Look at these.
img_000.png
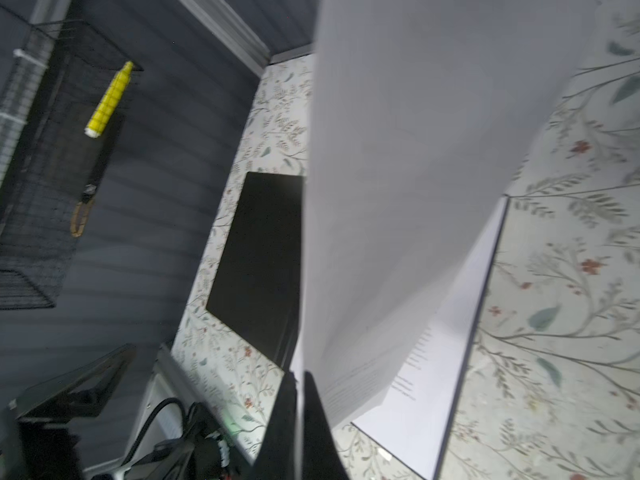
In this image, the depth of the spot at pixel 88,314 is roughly 52.4 cm.
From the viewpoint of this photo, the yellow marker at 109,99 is 35.4 cm away.
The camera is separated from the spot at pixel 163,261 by 61.8 cm.
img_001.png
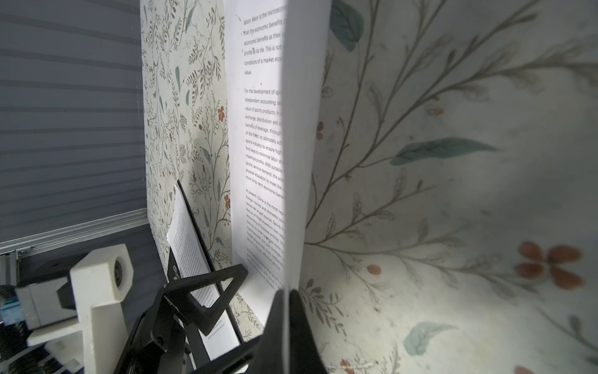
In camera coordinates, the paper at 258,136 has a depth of 16.9 cm.
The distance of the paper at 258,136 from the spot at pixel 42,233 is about 96.7 cm.
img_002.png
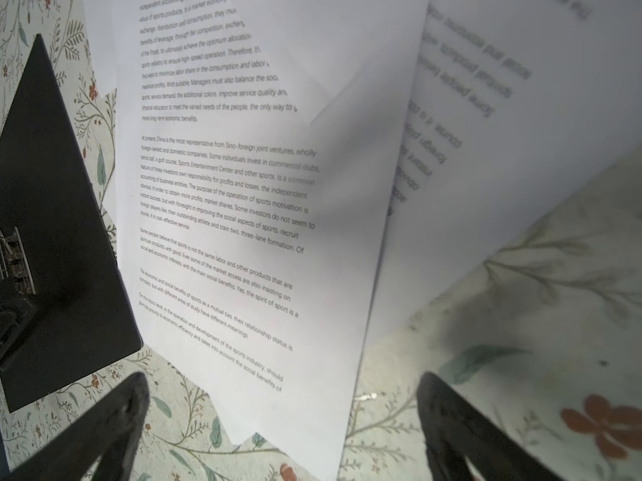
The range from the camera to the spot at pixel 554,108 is 9.4 cm.
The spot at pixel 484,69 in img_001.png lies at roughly 6.8 cm from the camera.
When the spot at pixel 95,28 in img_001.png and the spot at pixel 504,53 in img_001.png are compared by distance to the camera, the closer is the spot at pixel 504,53 in img_001.png.
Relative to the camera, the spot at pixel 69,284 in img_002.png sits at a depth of 25.4 cm.
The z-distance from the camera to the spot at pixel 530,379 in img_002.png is 10.6 cm.
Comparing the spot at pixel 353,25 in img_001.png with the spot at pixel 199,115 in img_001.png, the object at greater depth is the spot at pixel 199,115 in img_001.png.
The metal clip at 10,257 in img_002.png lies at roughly 32.1 cm from the camera.
